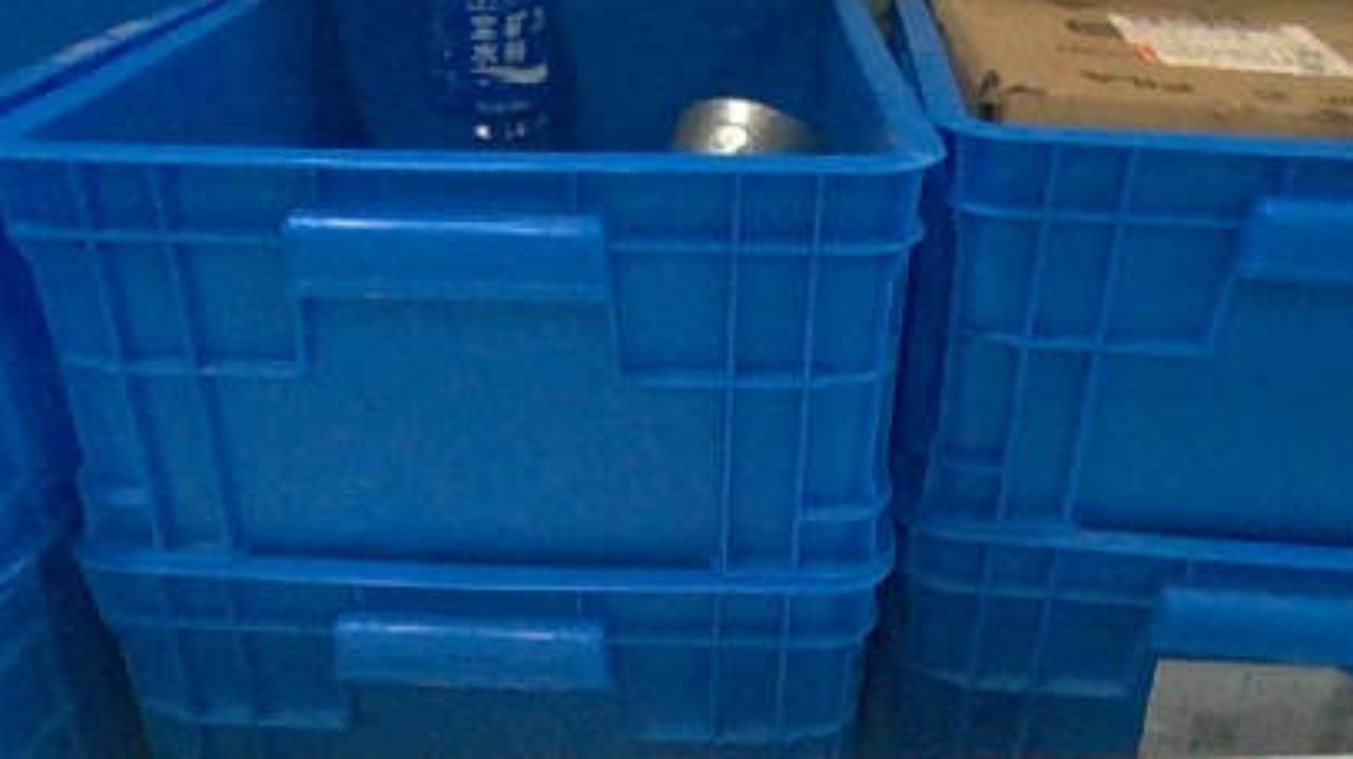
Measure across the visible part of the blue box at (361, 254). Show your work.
Actual span: about 29.1 cm
Edge pixels: (21, 245), (903, 270)
Span in the image = sqrt((903 - 21)^2 + (270 - 245)^2) = 882 px
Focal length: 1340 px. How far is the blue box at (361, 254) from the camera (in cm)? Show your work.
Depth = focal length * actual span / span in the image = 1340 * 29.1 / 882 = 44.2 cm
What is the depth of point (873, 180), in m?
0.426
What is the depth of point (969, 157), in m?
0.463
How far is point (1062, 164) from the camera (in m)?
0.460
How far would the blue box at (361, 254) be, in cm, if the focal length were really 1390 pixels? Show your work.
Depth = focal length * actual span / span in the image = 1390 * 29.1 / 882 = 45.9 cm
